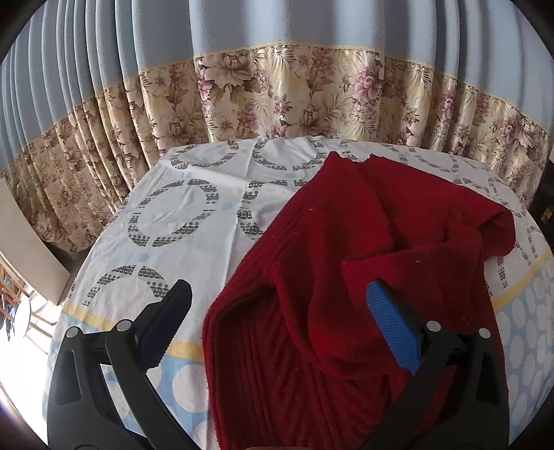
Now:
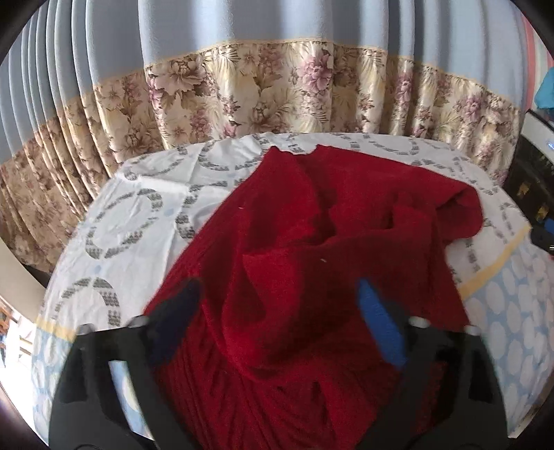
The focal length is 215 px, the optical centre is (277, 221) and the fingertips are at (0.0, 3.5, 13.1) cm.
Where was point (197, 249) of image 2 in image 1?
[271, 247]
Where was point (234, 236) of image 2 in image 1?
[309, 238]
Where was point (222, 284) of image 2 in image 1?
[304, 285]
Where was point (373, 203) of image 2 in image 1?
[435, 218]
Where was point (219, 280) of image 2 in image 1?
[298, 281]
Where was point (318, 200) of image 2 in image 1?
[383, 210]
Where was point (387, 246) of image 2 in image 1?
[452, 257]
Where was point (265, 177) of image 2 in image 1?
[329, 181]
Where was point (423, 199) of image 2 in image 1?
[471, 217]
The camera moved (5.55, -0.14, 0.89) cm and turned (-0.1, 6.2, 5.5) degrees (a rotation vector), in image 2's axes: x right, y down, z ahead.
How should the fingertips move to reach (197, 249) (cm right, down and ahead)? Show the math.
In image 1: (271, 247)
Lens distortion: small
Without the rotation = (271, 247) rotated by (0.1, -6.2, -5.5) degrees = (250, 248)
Shift in x = 250 - 197 = 53 px
Pixels from centre = 250 - 277 = -27 px
Depth = (focal length × move right - pixels from centre × move ahead) / shift = (215 × 5.55 - (-27) × 0.89) / 53 = (1193.25 - (-24.03)) / 53 = 1217.28 / 53 = 23.0 cm
Right of the camera ≈ -9.0 cm
Down from the camera ≈ 3.1 cm
Offset = (right, down, depth) - fingertips = (-9.0, 3.1, 23.0) - (0.0, 3.5, 13.1) = (-9.0, -0.4, 9.9) cm
Between the fingers? no
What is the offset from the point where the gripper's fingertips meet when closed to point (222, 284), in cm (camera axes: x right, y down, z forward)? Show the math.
In image 1: (304, 285)
Lens distortion: small
Without the rotation = (304, 285) rotated by (0.1, -6.2, -5.5) degrees = (287, 282)
Shift in x = 287 - 222 = 65 px
Pixels from centre = 287 - 277 = 10 px
Depth = (focal length × move right - pixels from centre × move ahead) / shift = (215 × 5.55 - 10 × 0.89) / 65 = (1193.25 - 8.9) / 65 = 1184.35 / 65 = 18.2 cm
Right of the camera ≈ -4.9 cm
Down from the camera ≈ 5.6 cm
Offset = (right, down, depth) - fingertips = (-4.9, 5.6, 18.2) - (0.0, 3.5, 13.1) = (-4.9, 2.1, 5.1) cm
Between the fingers? no
